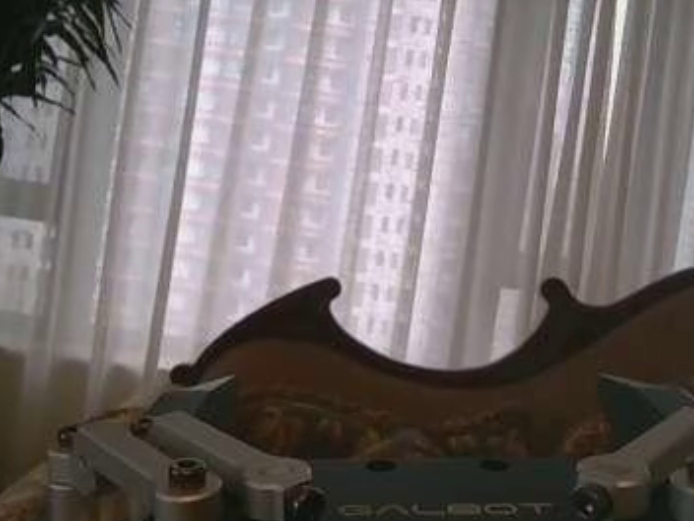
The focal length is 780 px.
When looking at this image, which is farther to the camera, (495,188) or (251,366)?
(495,188)

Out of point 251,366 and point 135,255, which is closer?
point 251,366

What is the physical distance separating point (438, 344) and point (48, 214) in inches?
51.73

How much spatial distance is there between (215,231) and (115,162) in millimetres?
389

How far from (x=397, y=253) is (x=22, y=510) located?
1.574 m

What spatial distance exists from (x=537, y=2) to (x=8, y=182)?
179.7cm

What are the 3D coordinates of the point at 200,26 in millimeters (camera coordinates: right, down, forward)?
(-465, -745, 2448)

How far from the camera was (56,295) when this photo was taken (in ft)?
8.263

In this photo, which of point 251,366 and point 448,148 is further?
point 448,148

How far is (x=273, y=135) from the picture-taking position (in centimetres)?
246.4

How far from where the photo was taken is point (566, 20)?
2.447m

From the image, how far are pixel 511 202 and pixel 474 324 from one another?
0.410 m

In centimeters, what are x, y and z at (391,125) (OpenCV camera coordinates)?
(14.4, -43.4, 246.0)

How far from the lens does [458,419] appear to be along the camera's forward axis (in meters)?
1.735

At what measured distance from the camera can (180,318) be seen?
2495 millimetres

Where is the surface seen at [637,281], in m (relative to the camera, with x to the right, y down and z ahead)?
(0.936, 0.065, 2.464)

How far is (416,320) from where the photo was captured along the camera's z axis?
97.90 inches

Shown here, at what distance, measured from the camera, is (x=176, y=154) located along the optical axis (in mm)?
2473

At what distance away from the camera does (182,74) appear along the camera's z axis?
246.3 cm

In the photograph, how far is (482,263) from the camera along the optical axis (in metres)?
2.479

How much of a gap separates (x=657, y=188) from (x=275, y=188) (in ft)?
4.070
